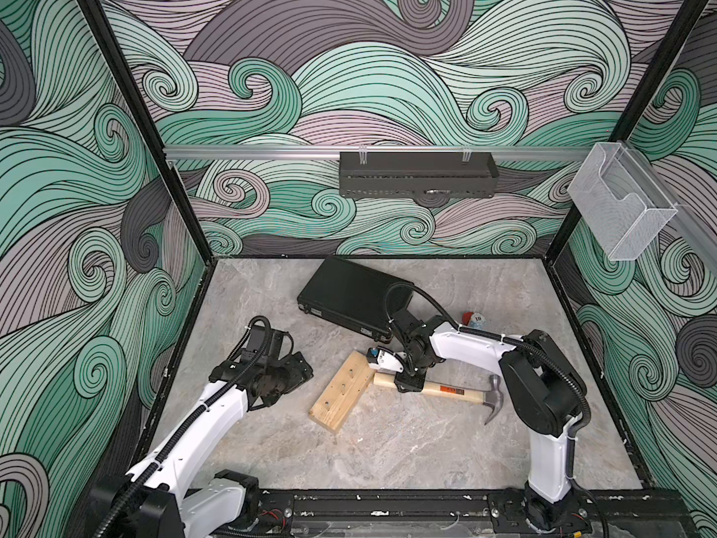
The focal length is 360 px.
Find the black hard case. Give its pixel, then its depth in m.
(346, 292), 1.296 m
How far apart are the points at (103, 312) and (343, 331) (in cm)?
57.4
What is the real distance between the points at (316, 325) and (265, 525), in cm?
49.7
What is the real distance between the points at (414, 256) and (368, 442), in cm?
66.8
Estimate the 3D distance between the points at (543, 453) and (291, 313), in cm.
73.9
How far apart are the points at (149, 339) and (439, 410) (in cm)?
77.0
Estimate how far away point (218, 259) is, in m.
1.252
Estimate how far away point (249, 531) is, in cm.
72.2
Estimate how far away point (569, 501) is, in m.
0.642
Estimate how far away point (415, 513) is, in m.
0.760
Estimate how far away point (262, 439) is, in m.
0.850
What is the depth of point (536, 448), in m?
0.592
